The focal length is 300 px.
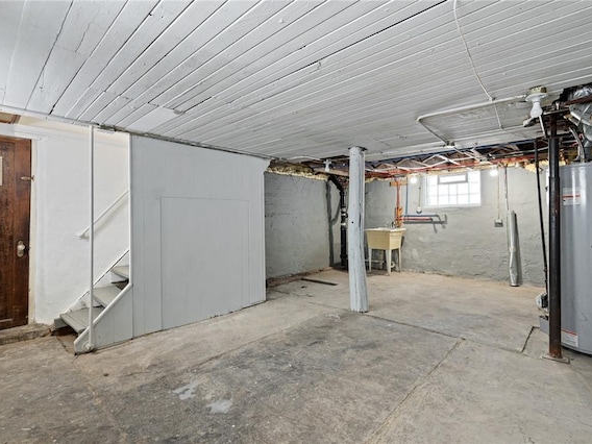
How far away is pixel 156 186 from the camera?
3454 mm

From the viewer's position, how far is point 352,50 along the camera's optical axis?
68.8 inches

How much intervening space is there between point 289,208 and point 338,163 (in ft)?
4.49

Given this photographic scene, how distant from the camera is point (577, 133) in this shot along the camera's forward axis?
8.74ft

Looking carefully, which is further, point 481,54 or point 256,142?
point 256,142

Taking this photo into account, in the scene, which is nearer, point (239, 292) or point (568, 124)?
point (568, 124)

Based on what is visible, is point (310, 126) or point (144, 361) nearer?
point (144, 361)

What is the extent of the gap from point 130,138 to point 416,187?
5535 millimetres

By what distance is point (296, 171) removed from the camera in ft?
21.1

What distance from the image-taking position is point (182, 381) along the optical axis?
2.32 meters

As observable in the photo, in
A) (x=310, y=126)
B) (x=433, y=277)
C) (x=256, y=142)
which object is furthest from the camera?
(x=433, y=277)

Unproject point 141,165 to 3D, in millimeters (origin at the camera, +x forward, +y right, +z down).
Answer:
(3345, -1682, -620)

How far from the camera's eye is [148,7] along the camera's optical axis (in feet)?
4.64

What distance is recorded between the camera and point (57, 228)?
3.42 metres

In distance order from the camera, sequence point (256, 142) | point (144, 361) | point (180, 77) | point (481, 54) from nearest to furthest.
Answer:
point (481, 54) < point (180, 77) < point (144, 361) < point (256, 142)

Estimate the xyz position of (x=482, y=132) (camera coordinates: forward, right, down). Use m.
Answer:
(3.41, 2.16, -1.03)

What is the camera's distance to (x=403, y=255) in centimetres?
676

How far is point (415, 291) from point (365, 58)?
415 centimetres

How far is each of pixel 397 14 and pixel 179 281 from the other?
3.33m

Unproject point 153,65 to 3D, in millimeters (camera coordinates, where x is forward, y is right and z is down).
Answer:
(1926, -891, -987)

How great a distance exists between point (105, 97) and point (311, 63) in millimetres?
1682

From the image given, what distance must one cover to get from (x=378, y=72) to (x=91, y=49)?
1.74 meters

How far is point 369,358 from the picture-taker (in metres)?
2.63
